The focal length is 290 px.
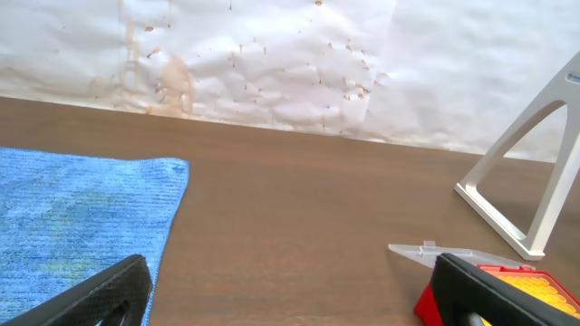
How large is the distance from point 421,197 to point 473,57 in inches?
13.81

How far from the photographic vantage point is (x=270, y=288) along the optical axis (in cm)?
29.5

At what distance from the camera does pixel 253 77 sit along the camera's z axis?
594 millimetres

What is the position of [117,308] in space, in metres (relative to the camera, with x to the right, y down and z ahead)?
(-0.048, 0.042, 0.084)

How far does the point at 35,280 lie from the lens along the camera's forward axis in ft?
0.843

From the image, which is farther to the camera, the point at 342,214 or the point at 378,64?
the point at 378,64

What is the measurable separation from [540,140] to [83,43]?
1.042 metres

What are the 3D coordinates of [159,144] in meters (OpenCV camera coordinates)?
(-0.213, -0.034, 0.505)

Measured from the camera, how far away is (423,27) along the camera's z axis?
0.578m

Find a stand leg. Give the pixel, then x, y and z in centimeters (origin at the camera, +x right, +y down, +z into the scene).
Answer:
[556,192], at (35.1, 3.7, 37.4)

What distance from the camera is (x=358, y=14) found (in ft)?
1.822

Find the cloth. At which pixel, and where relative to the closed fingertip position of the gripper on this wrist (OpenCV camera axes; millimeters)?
[73, 217], offset (-234, 24, 229)

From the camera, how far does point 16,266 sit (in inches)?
10.42

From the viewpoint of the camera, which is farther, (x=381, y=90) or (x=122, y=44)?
(x=381, y=90)

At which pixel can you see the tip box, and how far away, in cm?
(535,285), 27.4 cm

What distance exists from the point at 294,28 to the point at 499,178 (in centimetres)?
52.5

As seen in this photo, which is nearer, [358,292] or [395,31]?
[358,292]

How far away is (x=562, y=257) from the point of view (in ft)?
1.371

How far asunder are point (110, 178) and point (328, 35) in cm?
45.4

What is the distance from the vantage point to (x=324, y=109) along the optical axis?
63.6 cm
